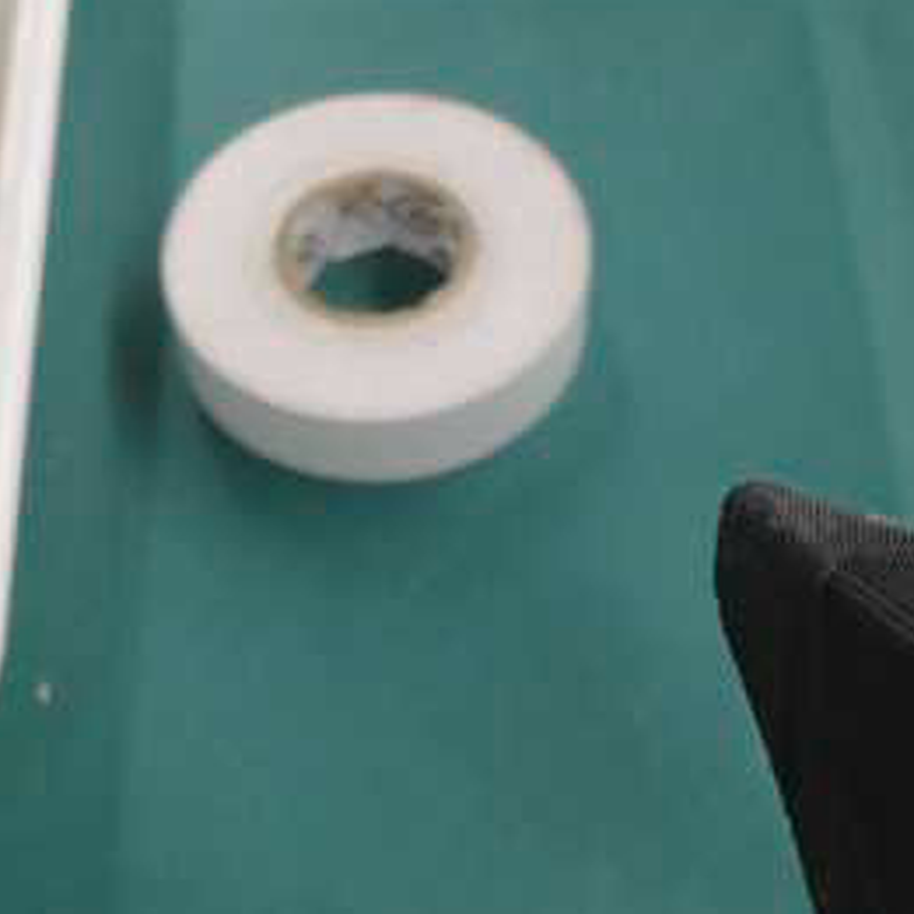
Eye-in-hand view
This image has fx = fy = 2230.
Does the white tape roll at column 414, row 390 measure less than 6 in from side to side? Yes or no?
yes

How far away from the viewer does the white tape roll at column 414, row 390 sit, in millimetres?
377

